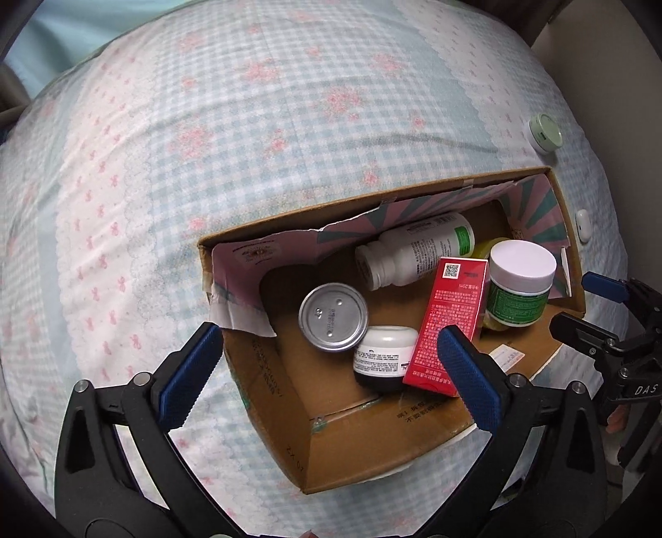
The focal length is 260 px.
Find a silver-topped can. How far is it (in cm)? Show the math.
Location: (334, 311)
Endpoints: (298, 317), (367, 317)
Span in the image = 367 - 298 = 69 px
Actual span: about 5.1 cm
Distance from the camera = focal length * actual span / span in the image = 260 * 5.1 / 69 = 19.2 cm
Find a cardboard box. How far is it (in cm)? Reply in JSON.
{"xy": [329, 432], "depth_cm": 17.7}
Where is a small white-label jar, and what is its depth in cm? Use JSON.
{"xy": [382, 355], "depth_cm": 17.6}
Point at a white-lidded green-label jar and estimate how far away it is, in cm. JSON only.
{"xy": [522, 267], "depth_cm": 16.9}
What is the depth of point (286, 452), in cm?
11.9
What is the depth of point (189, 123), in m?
0.23
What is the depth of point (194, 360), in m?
0.08
